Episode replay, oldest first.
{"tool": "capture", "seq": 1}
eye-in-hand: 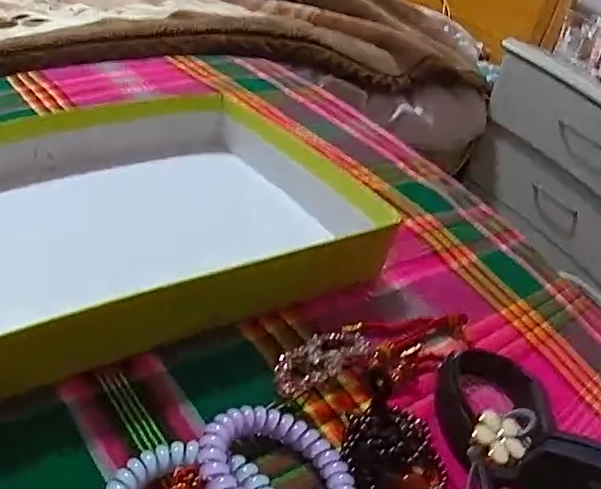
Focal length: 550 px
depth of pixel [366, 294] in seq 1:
25.7 cm.
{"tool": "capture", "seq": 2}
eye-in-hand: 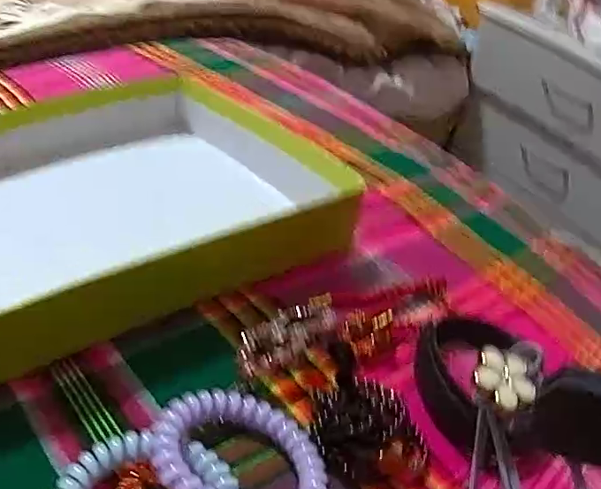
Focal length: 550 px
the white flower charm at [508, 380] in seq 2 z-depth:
12.1 cm.
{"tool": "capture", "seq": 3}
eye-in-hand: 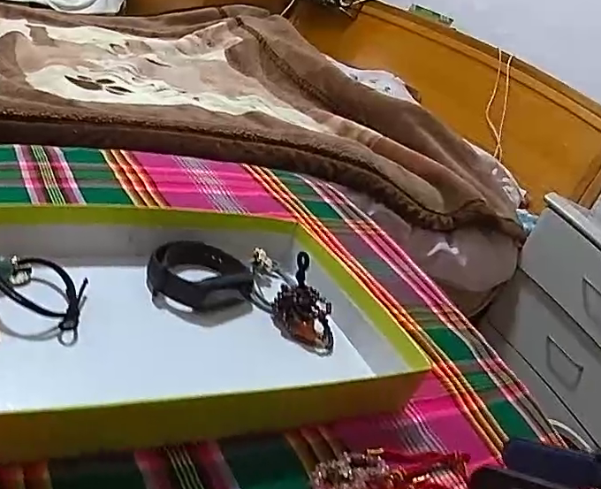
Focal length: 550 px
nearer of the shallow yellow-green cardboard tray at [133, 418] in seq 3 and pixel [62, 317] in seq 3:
The shallow yellow-green cardboard tray at [133, 418] in seq 3.
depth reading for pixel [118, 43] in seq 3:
134.4 cm.
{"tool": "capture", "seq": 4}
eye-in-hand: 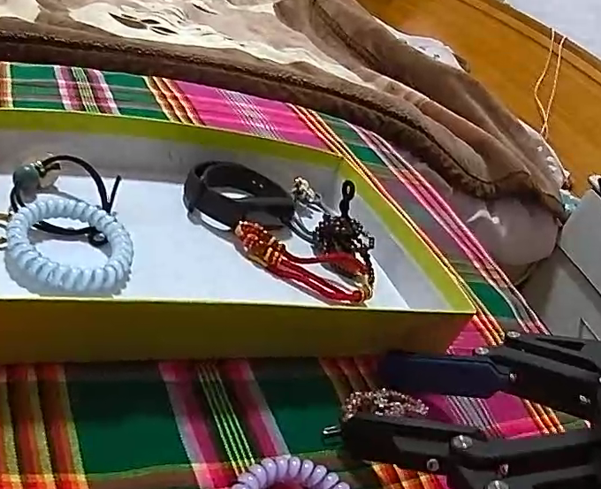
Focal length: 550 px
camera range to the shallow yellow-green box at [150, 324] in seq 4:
17.7 cm.
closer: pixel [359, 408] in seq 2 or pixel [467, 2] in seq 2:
Pixel [359, 408] in seq 2.
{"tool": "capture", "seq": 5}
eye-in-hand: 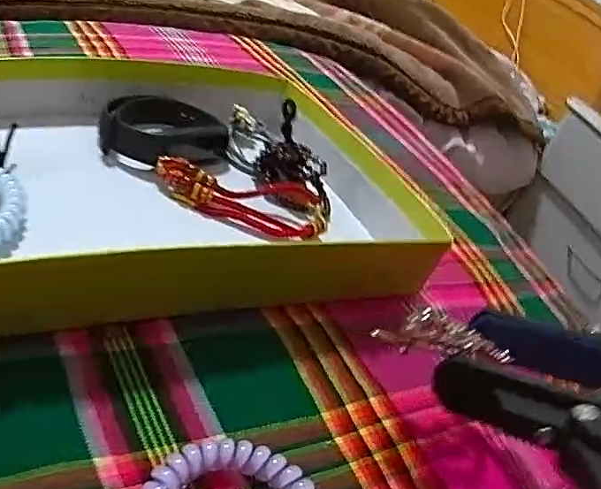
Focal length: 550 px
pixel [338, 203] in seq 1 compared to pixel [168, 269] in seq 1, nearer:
Pixel [168, 269] in seq 1.
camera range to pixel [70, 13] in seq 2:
87.9 cm.
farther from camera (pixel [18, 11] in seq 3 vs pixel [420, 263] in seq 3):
Pixel [18, 11] in seq 3.
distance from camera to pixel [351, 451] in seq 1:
17.1 cm.
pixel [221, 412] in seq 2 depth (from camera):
15.9 cm.
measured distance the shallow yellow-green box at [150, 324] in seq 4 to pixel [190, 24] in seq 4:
102.7 cm.
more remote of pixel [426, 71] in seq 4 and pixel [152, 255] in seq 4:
Pixel [426, 71] in seq 4.
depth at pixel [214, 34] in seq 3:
176.3 cm.
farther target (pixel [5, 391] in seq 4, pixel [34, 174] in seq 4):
Pixel [34, 174] in seq 4.
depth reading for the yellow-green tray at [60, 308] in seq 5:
14.4 cm.
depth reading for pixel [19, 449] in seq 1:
14.2 cm.
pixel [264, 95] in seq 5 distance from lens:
31.5 cm.
